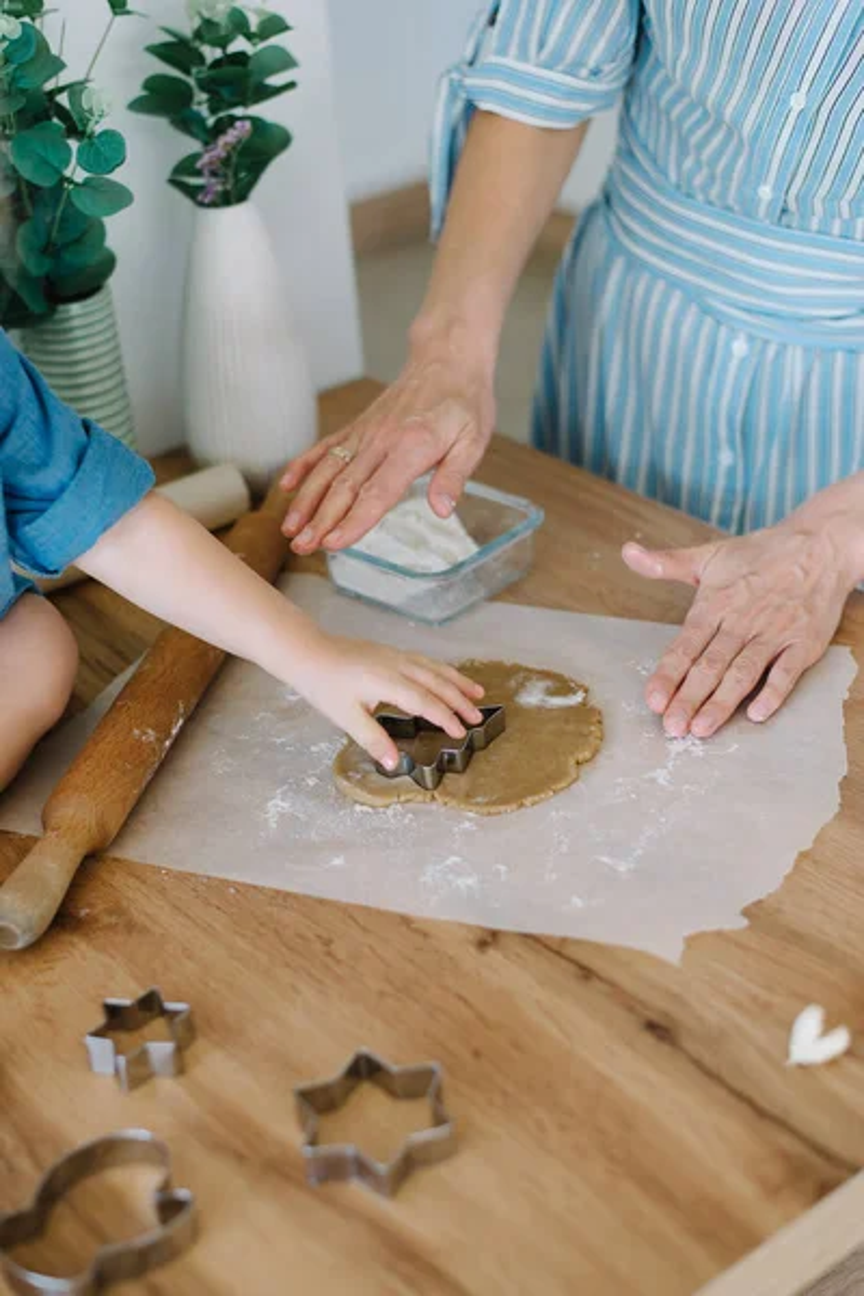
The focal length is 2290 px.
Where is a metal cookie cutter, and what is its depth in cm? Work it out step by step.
Pixel: (348, 1152)
Edge pixels: (303, 1141), (446, 1109)
Size in pixels = √((446 - 303)² + (1141 - 1109)²) = 147 px
Actual size ≈ 7.1 cm
Depth = focal length × actual size / size in pixels = 2290 × 7.1 / 147 = 110.6 cm
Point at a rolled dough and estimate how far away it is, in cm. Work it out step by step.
Pixel: (510, 757)
Edge pixels: (353, 800), (599, 711)
Size in pixels = √((599 - 353)² + (800 - 711)²) = 262 px
Actual size ≈ 15.5 cm
Depth = focal length × actual size / size in pixels = 2290 × 15.5 / 262 = 135.5 cm
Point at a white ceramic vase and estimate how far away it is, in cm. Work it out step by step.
Pixel: (243, 351)
Edge pixels: (225, 208), (258, 493)
Size in pixels = √((258 - 225)² + (493 - 208)²) = 287 px
Actual size ≈ 20.8 cm
Depth = focal length × actual size / size in pixels = 2290 × 20.8 / 287 = 166.0 cm
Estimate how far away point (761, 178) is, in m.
1.56
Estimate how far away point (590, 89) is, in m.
1.64
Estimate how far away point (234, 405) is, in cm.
167.1
